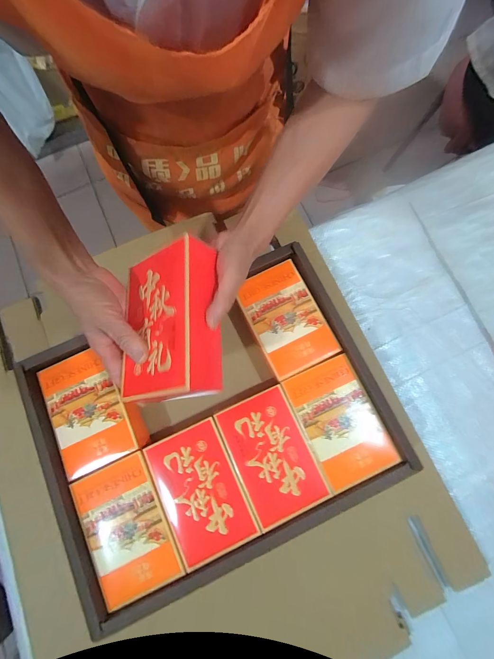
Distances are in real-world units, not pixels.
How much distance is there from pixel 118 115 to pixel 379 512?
26.27 inches

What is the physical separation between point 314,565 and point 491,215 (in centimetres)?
66.7

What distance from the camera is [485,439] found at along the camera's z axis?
1.389 feet

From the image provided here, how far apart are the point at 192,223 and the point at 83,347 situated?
10.37 inches

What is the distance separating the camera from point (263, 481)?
1.178ft

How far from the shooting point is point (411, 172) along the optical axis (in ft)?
3.815

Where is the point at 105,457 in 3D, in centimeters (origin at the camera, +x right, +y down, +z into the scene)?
(-18.3, 16.5, 36.5)

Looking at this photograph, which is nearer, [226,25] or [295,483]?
[226,25]

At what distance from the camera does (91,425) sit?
37.4 cm

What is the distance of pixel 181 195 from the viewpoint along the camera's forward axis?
0.498 meters

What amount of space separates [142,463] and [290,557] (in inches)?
11.93

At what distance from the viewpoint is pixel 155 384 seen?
261 mm

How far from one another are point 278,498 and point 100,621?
0.782 feet

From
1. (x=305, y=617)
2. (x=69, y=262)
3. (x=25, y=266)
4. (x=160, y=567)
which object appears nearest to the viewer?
(x=69, y=262)

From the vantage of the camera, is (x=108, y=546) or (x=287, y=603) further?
(x=287, y=603)

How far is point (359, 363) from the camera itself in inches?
15.03

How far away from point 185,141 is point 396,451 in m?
0.499

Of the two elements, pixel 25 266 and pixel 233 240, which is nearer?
pixel 233 240

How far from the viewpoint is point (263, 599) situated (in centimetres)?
45.2

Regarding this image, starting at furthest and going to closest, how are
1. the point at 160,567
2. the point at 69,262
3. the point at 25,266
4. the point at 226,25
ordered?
the point at 25,266
the point at 160,567
the point at 69,262
the point at 226,25

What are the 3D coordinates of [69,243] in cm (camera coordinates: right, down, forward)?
(-17.9, -8.6, 28.5)

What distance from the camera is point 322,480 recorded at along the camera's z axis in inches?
14.12

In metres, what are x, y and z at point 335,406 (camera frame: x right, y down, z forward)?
(0.118, 0.102, 0.379)
